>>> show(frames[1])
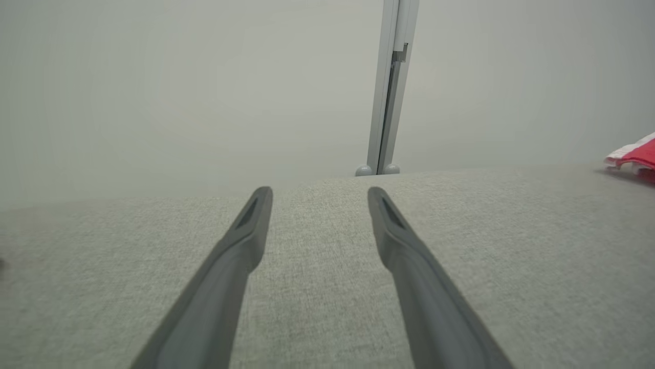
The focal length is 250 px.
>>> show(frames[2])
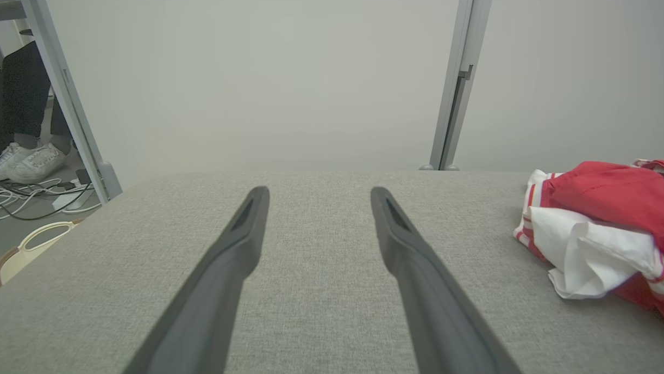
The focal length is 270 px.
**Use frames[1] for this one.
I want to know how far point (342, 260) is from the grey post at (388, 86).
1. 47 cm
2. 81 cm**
1. 47 cm

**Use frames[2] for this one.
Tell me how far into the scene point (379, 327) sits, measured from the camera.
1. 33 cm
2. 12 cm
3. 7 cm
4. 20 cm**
4. 20 cm

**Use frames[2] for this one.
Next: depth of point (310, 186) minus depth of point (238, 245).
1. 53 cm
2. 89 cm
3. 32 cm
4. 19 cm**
3. 32 cm

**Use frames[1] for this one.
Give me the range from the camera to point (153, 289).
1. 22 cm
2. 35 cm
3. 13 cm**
3. 13 cm

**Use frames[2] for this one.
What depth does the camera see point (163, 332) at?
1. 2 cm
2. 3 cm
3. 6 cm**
3. 6 cm

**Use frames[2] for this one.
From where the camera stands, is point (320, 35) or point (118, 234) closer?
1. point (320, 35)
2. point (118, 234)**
2. point (118, 234)

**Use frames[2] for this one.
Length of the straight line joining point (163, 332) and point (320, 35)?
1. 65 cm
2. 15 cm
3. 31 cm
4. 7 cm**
1. 65 cm

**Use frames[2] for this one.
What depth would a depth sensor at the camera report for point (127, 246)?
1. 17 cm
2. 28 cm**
2. 28 cm

